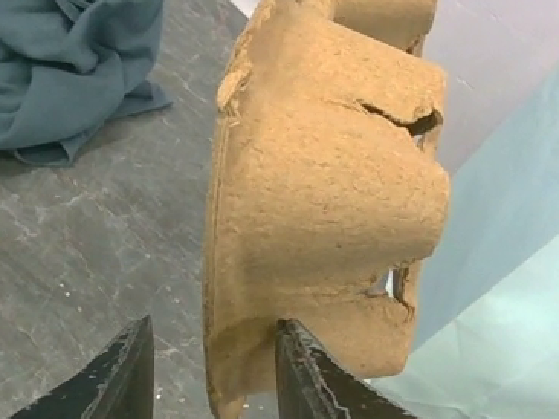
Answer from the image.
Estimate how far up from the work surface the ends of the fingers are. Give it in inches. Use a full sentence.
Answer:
To bring its tips level with the work surface, the hand must descend 9.4 inches.
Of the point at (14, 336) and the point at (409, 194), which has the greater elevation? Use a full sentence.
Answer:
The one that's higher is the point at (409, 194).
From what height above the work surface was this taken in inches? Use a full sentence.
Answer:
The camera is 13.9 inches above the work surface.
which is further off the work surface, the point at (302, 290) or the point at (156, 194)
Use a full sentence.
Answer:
The one that's higher is the point at (302, 290).
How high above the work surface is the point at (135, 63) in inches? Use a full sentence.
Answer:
Measured up from the work surface, the point at (135, 63) is at 2.0 inches.
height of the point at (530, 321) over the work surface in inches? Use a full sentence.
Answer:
The point at (530, 321) is 5.4 inches above the work surface.
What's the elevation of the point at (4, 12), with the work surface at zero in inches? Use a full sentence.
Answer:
Relative to the work surface, the height of the point at (4, 12) is 2.4 inches.
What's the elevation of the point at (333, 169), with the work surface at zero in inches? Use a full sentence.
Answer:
The point at (333, 169) is 11.2 inches above the work surface.
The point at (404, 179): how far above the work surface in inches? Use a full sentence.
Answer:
Relative to the work surface, the height of the point at (404, 179) is 11.3 inches.
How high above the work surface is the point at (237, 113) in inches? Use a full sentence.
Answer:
Measured up from the work surface, the point at (237, 113) is at 11.2 inches.
